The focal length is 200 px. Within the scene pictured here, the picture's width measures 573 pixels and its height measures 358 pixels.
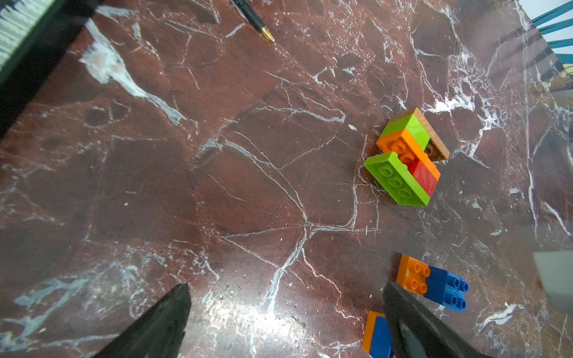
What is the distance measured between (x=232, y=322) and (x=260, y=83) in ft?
0.59

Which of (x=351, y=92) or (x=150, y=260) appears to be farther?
(x=351, y=92)

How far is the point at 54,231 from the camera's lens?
0.380ft

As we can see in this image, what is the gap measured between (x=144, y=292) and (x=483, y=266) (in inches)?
15.80

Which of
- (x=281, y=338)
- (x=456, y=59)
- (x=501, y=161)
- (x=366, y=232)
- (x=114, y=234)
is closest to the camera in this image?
(x=114, y=234)

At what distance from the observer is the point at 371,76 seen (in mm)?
221

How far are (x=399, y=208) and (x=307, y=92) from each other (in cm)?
15.6

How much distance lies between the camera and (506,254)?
0.30 meters

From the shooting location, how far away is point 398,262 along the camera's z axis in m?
0.22

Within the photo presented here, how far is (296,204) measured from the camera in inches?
6.93

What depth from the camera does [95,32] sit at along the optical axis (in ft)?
0.43

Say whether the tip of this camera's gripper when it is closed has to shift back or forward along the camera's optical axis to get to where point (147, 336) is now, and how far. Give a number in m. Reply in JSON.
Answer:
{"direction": "back", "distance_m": 0.028}

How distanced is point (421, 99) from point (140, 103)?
29.7cm

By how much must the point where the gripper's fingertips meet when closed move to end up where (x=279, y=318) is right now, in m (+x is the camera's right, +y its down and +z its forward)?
(-0.005, 0.056, 0.068)

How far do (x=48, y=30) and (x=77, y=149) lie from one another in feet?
0.20

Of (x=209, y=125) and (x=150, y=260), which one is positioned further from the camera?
(x=209, y=125)

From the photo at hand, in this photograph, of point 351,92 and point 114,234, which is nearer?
point 114,234

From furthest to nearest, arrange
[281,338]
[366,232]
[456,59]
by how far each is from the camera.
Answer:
[456,59], [366,232], [281,338]

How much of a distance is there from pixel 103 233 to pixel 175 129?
7.6 cm

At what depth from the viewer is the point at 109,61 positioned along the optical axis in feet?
0.43

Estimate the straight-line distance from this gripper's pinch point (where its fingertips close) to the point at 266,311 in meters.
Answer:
0.08

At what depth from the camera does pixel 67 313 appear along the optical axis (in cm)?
11.5

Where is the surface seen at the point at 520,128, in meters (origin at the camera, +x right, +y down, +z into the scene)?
(0.410, -0.082, 0.349)

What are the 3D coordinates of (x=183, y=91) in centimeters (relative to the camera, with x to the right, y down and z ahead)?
(-7.5, -6.0, 14.8)

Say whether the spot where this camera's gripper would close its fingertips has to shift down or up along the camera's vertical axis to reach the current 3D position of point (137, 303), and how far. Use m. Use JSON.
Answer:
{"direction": "down", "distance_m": 0.024}

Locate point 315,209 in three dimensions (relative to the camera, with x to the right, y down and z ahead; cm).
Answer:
(2.8, 2.7, 18.3)

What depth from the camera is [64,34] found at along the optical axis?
11.9cm
